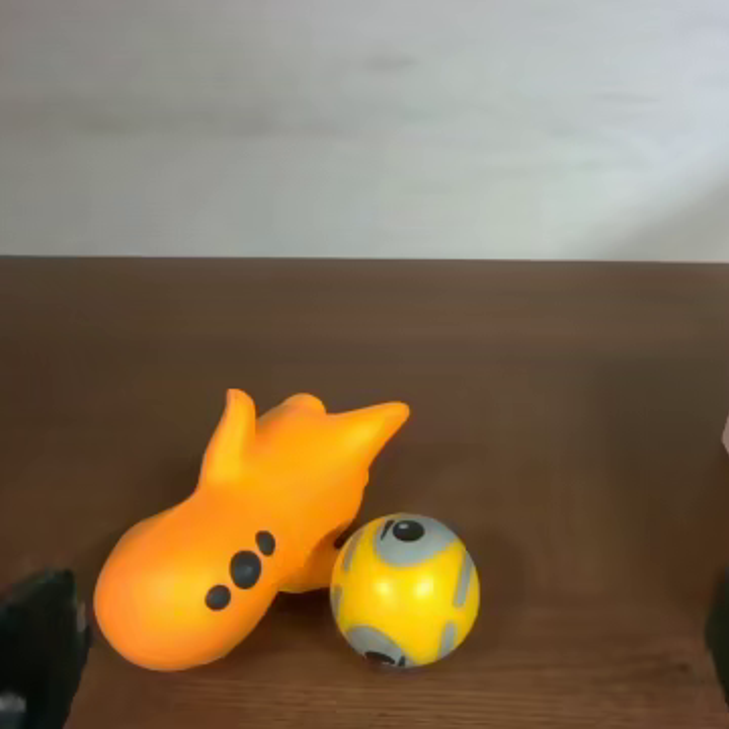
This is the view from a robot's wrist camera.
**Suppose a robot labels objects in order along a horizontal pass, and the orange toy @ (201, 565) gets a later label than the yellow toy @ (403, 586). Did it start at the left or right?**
right

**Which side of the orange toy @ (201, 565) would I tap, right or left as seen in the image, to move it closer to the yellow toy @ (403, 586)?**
left

